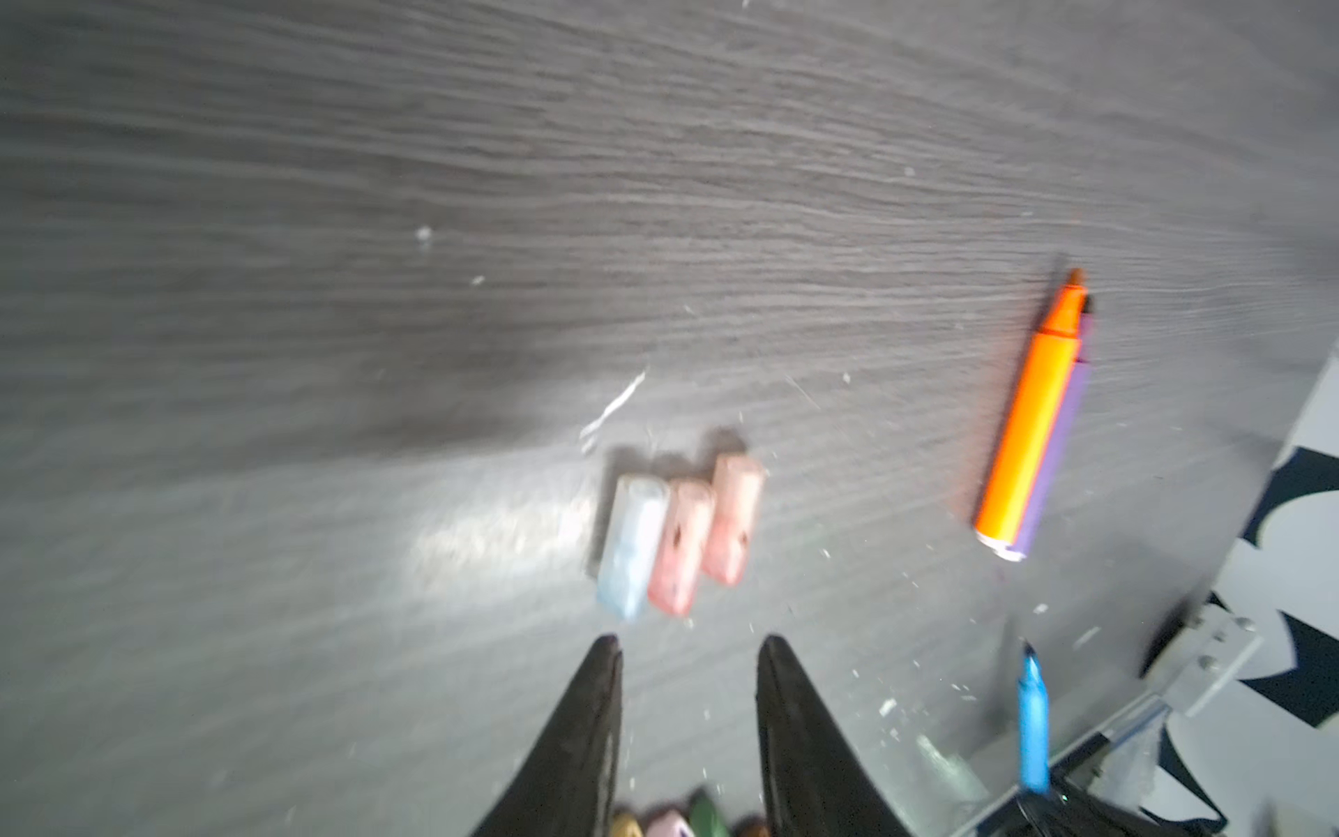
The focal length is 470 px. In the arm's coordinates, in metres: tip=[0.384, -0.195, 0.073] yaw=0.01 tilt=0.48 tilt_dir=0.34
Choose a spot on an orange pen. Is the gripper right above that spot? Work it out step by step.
Orange pen: pixel (1053, 353)
Spot straight below the gripper: (613, 549)
Gap right in the image ~ 0.189 m
Gap up in the image ~ 0.035 m
Image right, in the arm's axes = (cos(yaw), sin(yaw)) = (cos(0.01), sin(0.01)) = (1.000, 0.010)
Image up, in the arm's axes = (-sin(yaw), cos(yaw)) = (-0.010, 1.000)
Move = gap right * image right + gap up * image up = 0.189 * (1.000, 0.010) + 0.035 * (-0.010, 1.000) = (0.189, 0.037) m
Goal = tip + move = (0.384, -0.195) + (0.189, 0.037) = (0.573, -0.158) m
Distance to move = sqrt(0.189**2 + 0.037**2) = 0.193 m
Lined up (within 0.02 m)? 0.193 >= 0.02, so no
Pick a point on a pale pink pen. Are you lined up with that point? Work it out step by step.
Pale pink pen: pixel (671, 588)
Spot straight below the gripper: (613, 549)
Gap right in the image ~ 0.017 m
Gap up in the image ~ -0.015 m
Image right, in the arm's axes = (cos(yaw), sin(yaw)) = (cos(0.01), sin(0.01)) = (1.000, 0.010)
Image up, in the arm's axes = (-sin(yaw), cos(yaw)) = (-0.010, 1.000)
Move = gap right * image right + gap up * image up = 0.017 * (1.000, 0.010) + (-0.015) * (-0.010, 1.000) = (0.017, -0.015) m
Goal = tip + move = (0.384, -0.195) + (0.017, -0.015) = (0.401, -0.210) m
Distance to move = sqrt(0.017**2 + (-0.015)**2) = 0.023 m
Lined up (within 0.02 m)? 0.023 >= 0.02, so no
